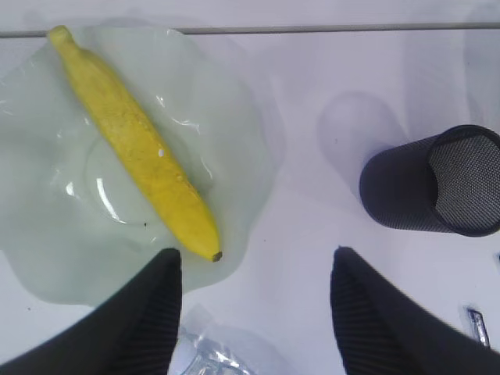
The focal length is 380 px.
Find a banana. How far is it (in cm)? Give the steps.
Pixel: (143, 152)
Edge pixels: (57, 26), (216, 260)
Apparent size = √((216 − 57)² + (260 − 26)²) = 283 px
True size ≈ 21.5 cm
Distance = focal length × true size ÷ apparent size = 380 × 21.5 ÷ 283 = 28.9 cm
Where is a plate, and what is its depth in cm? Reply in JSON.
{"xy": [80, 230], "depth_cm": 32.8}
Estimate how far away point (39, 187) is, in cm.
30.6
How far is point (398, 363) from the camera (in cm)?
7.2
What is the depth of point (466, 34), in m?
0.41
